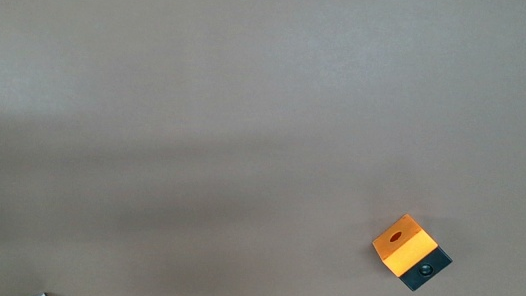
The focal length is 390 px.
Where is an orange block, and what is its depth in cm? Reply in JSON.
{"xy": [405, 243], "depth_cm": 53.7}
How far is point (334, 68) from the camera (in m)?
0.564
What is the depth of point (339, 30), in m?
0.552
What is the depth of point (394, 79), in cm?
55.8
